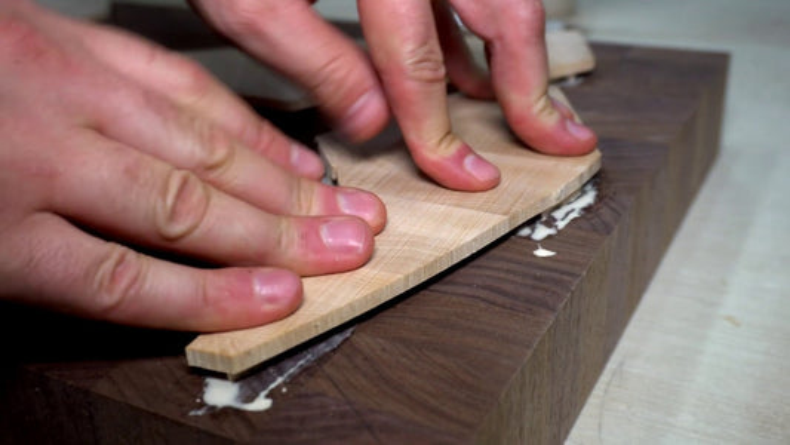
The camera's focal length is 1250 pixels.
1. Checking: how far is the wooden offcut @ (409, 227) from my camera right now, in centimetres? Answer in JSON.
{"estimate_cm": 31.2}
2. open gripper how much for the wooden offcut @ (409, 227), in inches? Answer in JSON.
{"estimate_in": 1.7}
